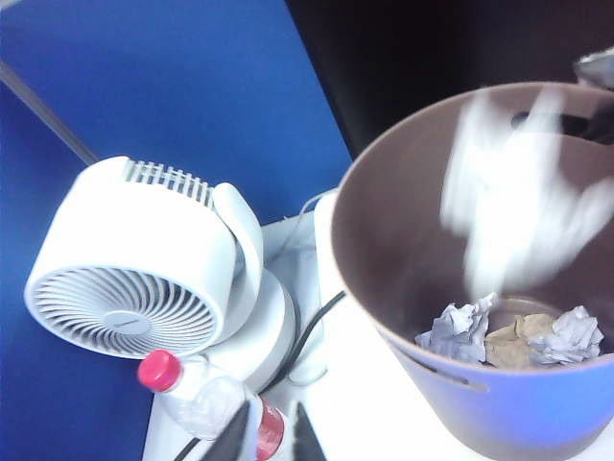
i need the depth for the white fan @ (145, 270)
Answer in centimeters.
That's 40.5 centimeters.
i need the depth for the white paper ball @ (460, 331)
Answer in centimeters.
That's 40.1 centimeters.
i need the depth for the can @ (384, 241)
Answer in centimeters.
That's 35.3 centimeters.
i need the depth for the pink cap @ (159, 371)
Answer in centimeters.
That's 36.9 centimeters.
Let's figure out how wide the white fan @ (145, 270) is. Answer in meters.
Looks like 0.236 meters.
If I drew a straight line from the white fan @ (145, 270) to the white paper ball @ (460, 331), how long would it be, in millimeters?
About 296 millimeters apart.
